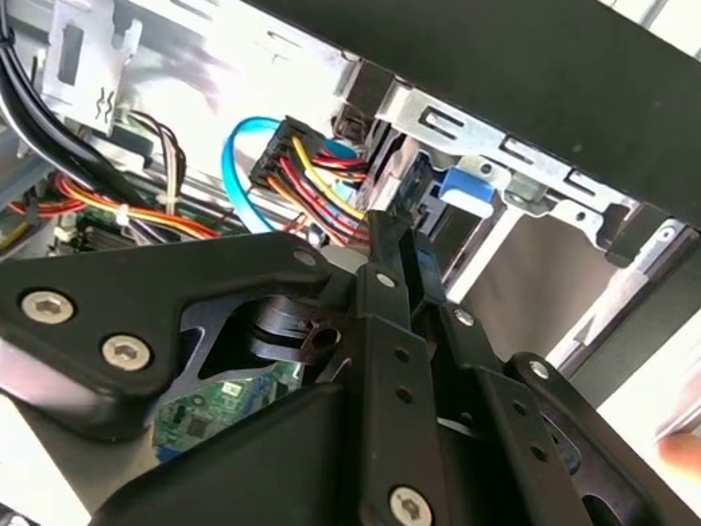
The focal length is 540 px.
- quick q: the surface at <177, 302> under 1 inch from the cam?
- No.
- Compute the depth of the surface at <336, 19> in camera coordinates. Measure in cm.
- Roughly 12.9 centimeters.
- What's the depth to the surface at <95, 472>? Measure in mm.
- Around 65 millimeters.
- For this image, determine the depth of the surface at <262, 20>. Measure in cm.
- 13.3 centimeters.
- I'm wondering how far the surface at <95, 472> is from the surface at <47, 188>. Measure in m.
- About 0.294 meters, straight-line.
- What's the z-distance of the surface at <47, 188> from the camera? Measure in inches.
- Approximately 12.2 inches.
